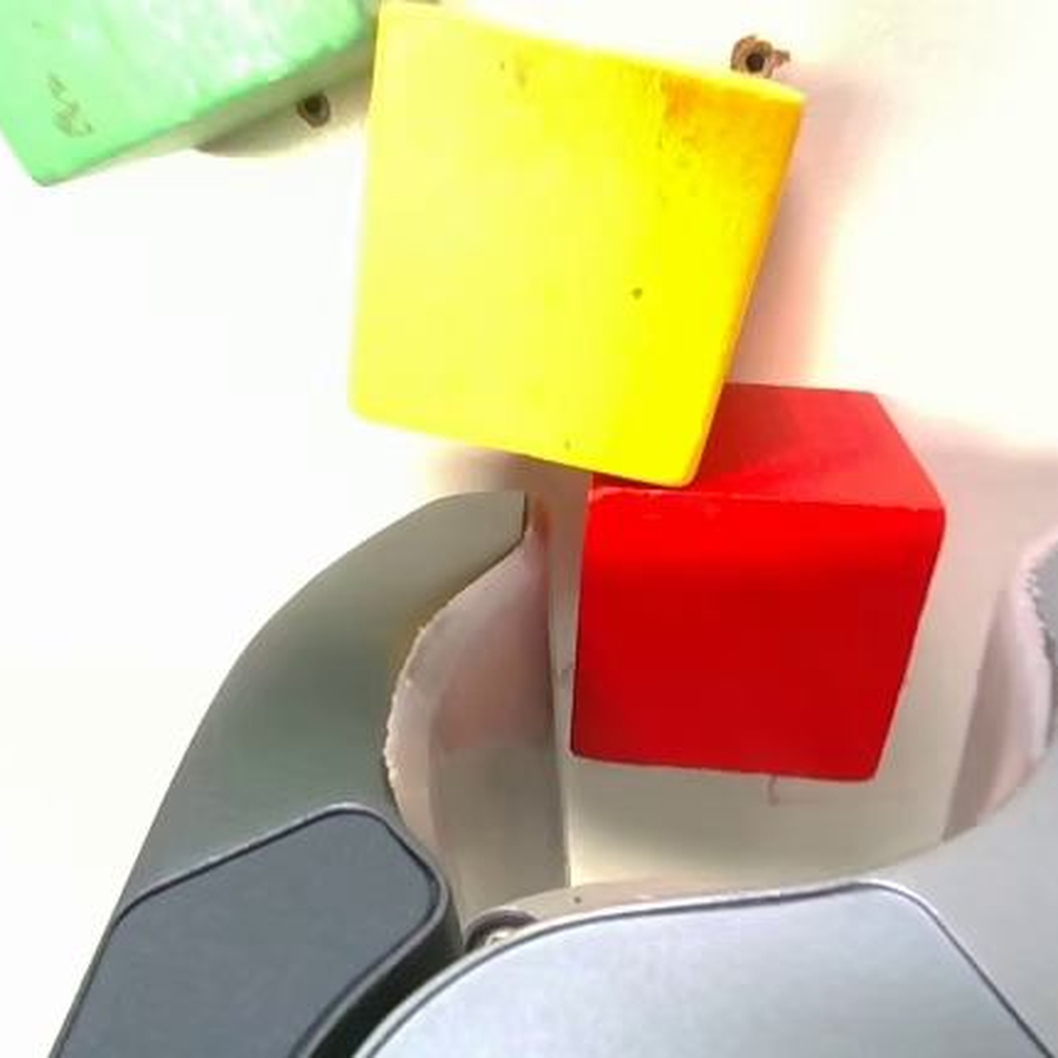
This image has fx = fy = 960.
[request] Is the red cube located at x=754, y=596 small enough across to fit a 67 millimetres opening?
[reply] Yes.
